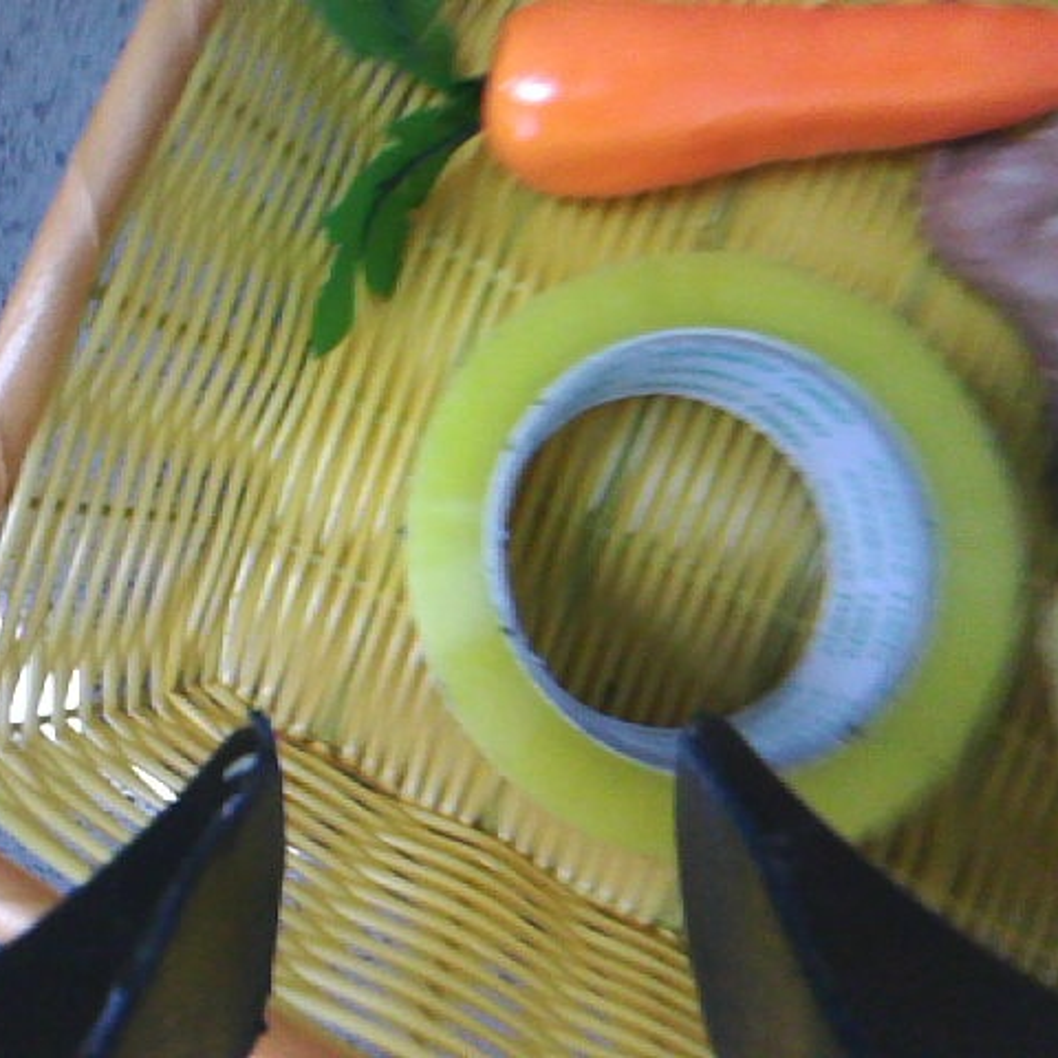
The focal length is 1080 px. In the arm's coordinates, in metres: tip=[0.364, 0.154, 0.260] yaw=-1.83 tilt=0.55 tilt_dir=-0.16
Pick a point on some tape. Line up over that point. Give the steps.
Tape: pixel (895, 682)
Going straight down, the gripper lands at: (501, 762)
Offset right in the image ≈ 0.071 m
Offset up in the image ≈ 0.013 m
Image right, in the arm's axes = (cos(yaw), sin(yaw)) = (cos(-1.83), sin(-1.83)) = (-0.256, -0.967)
Image up, in the arm's axes = (-sin(yaw), cos(yaw)) = (0.967, -0.256)
Move = offset right × image right + offset up × image up = 0.071 × (-0.256, -0.967) + 0.013 × (0.967, -0.256) = (-0.006, -0.072) m
Target = tip + move = (0.364, 0.154) + (-0.006, -0.072) = (0.358, 0.082) m
Length of the move = √((-0.006)² + (-0.072)²) = 0.072 m
Lined up to begin with (within 0.02 m)? 0.072 ≥ 0.02, so no
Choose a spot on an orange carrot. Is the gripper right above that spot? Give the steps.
Orange carrot: pixel (618, 98)
Going straight down, the gripper lands at: (501, 762)
Offset right in the image ≈ 0.029 m
Offset up in the image ≈ 0.131 m
Image right, in the arm's axes = (cos(yaw), sin(yaw)) = (cos(-1.83), sin(-1.83)) = (-0.256, -0.967)
Image up, in the arm's axes = (-sin(yaw), cos(yaw)) = (0.967, -0.256)
Move = offset right × image right + offset up × image up = 0.029 × (-0.256, -0.967) + 0.131 × (0.967, -0.256) = (0.119, -0.062) m
Target = tip + move = (0.364, 0.154) + (0.119, -0.062) = (0.483, 0.092) m
Length of the move = √(0.119² + (-0.062)²) = 0.134 m
Lined up (within 0.02 m)? 0.134 ≥ 0.02, so no
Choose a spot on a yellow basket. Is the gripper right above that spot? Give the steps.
Yellow basket: pixel (166, 505)
Going straight down, the gripper lands at: (501, 762)
Offset right in the image ≈ -0.070 m
Offset up in the image ≈ 0.055 m
Image right, in the arm's axes = (cos(yaw), sin(yaw)) = (cos(-1.83), sin(-1.83)) = (-0.256, -0.967)
Image up, in the arm's axes = (-sin(yaw), cos(yaw)) = (0.967, -0.256)
Move = offset right × image right + offset up × image up = -0.070 × (-0.256, -0.967) + 0.055 × (0.967, -0.256) = (0.071, 0.054) m
Target = tip + move = (0.364, 0.154) + (0.071, 0.054) = (0.435, 0.208) m
Length of the move = √(0.071² + 0.054²) = 0.089 m
Lined up (within 0.02 m)? 0.089 ≥ 0.02, so no
